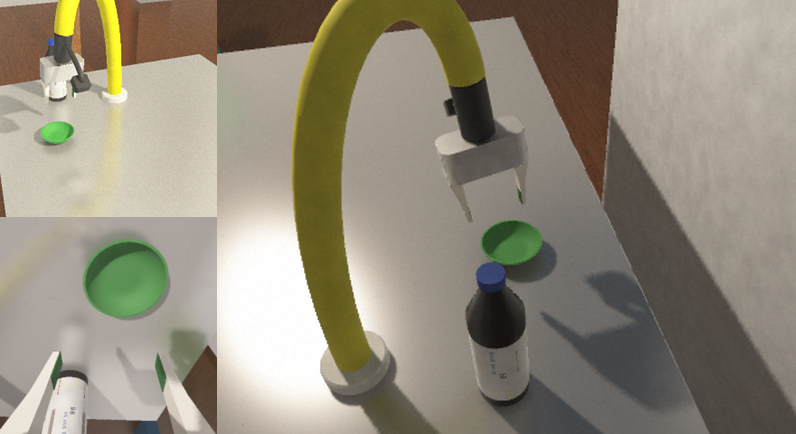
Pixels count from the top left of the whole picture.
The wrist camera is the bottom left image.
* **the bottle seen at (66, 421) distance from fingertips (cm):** 17.5
